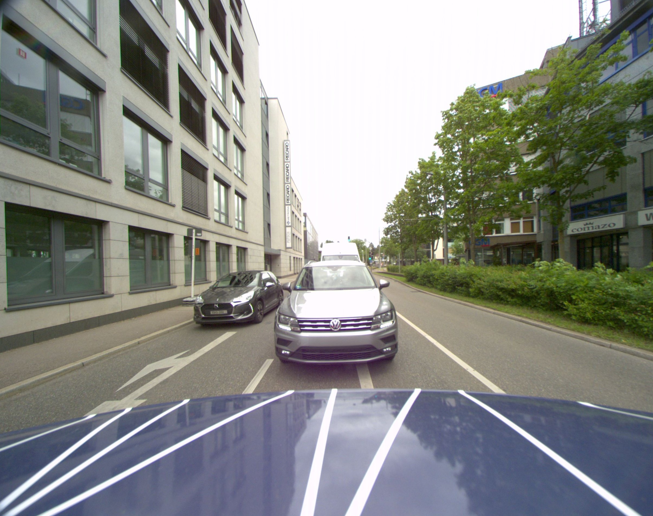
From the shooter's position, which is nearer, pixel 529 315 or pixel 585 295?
pixel 585 295

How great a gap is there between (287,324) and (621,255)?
22.6 meters

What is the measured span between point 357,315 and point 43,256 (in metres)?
6.96

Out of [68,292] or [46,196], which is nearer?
[46,196]

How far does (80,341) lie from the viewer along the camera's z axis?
226 inches

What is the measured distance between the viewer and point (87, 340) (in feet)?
19.2

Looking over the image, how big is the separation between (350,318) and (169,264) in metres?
8.79

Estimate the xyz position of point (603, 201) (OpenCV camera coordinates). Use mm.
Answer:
(15942, -3248, 13709)

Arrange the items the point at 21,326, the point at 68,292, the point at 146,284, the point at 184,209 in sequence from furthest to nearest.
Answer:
the point at 184,209 → the point at 146,284 → the point at 68,292 → the point at 21,326

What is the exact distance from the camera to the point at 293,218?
36.8 metres

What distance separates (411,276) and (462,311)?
9.61 meters

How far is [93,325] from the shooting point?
636 cm

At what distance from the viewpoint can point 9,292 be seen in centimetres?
501

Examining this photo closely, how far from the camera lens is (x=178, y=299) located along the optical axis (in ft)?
31.9

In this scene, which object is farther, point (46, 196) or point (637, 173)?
point (637, 173)

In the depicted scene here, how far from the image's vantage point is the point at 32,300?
17.5 feet

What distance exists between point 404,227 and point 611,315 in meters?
32.9

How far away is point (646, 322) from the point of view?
13.4 ft

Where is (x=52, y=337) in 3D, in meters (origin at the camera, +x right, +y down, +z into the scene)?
(-5.87, 1.70, 5.46)

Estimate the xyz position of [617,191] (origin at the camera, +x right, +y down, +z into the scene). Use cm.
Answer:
(1592, -363, 1299)

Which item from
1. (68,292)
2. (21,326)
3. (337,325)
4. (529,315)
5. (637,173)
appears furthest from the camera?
(637,173)

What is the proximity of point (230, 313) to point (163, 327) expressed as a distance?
8.15ft

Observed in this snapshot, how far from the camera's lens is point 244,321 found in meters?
6.21
